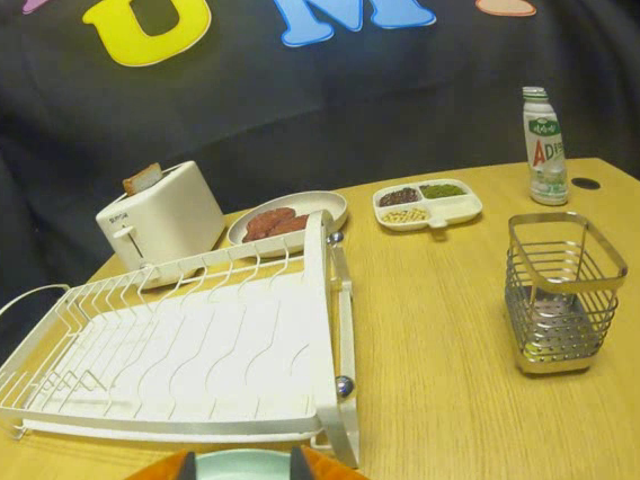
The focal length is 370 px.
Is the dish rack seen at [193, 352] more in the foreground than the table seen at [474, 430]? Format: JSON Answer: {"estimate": false}
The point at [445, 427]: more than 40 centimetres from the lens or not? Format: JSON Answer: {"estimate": false}
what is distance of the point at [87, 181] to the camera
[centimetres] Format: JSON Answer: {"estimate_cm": 80.0}
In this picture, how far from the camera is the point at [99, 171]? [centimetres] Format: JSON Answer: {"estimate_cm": 79.1}
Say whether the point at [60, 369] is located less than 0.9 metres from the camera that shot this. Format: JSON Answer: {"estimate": true}
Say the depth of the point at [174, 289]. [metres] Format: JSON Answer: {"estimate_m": 0.506}
